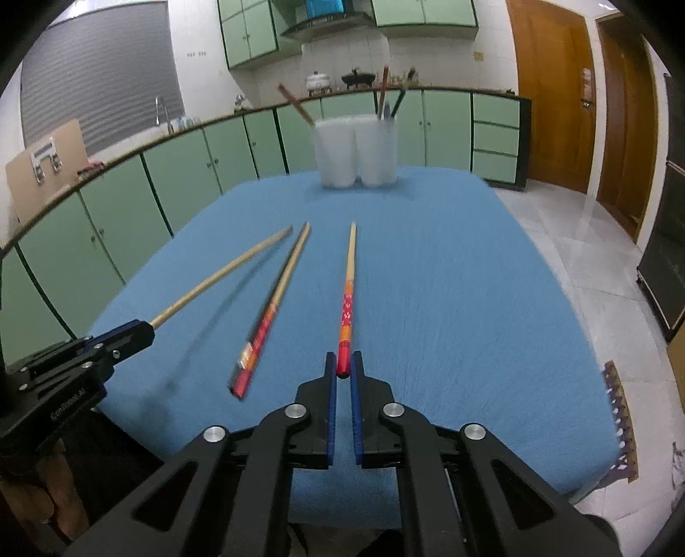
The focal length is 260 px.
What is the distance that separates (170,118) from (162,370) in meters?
2.346

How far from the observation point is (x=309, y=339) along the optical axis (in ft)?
0.640

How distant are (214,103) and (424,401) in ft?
9.197

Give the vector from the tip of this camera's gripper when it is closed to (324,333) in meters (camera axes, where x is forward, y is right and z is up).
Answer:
(0.068, -0.015, 0.004)

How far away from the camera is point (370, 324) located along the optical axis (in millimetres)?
199

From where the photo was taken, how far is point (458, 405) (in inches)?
5.45

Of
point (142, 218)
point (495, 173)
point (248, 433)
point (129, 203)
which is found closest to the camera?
point (248, 433)

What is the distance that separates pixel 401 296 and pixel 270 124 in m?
2.393

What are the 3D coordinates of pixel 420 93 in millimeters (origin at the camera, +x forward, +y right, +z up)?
(1457, 566, 1452)

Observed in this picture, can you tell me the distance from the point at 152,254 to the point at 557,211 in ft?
8.898

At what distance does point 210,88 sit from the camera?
1696mm

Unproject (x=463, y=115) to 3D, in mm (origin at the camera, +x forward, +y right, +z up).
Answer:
(1446, 883, 1287)

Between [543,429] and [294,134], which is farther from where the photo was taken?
[294,134]

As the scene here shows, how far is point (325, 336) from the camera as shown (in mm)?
195

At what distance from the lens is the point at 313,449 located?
6.5 cm

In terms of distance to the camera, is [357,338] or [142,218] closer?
[357,338]

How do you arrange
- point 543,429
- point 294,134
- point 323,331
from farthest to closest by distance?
point 294,134 → point 323,331 → point 543,429

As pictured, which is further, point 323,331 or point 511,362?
point 323,331

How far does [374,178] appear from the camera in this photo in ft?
1.406

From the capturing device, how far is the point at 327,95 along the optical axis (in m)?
1.706

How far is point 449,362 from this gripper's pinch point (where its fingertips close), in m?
0.080

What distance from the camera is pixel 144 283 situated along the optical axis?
0.305m

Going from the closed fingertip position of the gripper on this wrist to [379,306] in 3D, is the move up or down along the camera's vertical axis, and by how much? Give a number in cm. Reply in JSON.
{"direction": "up", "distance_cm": 2.4}

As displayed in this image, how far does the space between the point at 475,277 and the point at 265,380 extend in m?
0.200

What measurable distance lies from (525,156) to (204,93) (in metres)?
2.807

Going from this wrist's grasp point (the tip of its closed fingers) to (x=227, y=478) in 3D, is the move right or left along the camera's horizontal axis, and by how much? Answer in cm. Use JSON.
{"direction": "left", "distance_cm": 3.4}

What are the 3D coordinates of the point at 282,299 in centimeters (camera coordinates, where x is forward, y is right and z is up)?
(23.4, -5.5, -0.7)
